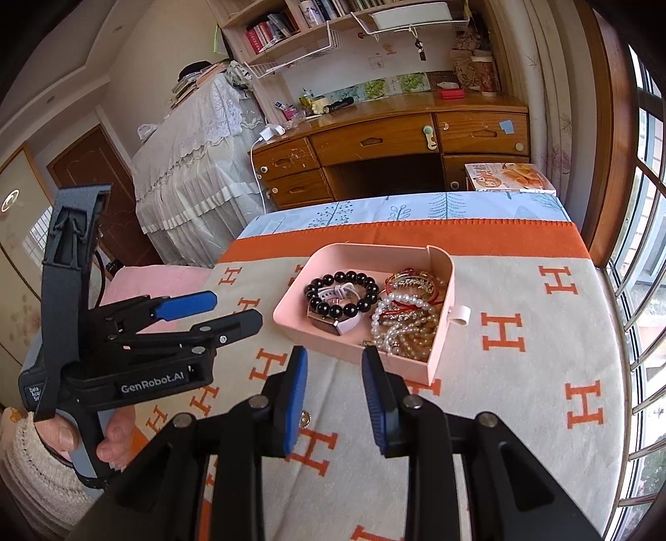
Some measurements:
From the camera, how far is the spot at pixel (x=477, y=381)? -> Looks like 192 mm.
I want to know how far the spot at pixel (x=390, y=80) is from the camera. -> 979 mm or so.
Depth estimate for the spot at pixel (x=399, y=410), please. -> It's roughly 76 mm from the lens.
distance the spot at pixel (x=251, y=128) and the spot at pixel (x=291, y=436) -> Estimated: 1428 mm.
Determine whether the spot at pixel (x=361, y=213) is positioned farther from the camera than the spot at pixel (x=251, y=128). -> no
camera to the spot at pixel (x=170, y=156) distance pls -> 1247 mm or so.
Does the spot at pixel (x=291, y=436) sit beyond the 100 mm mark from the camera? -> no
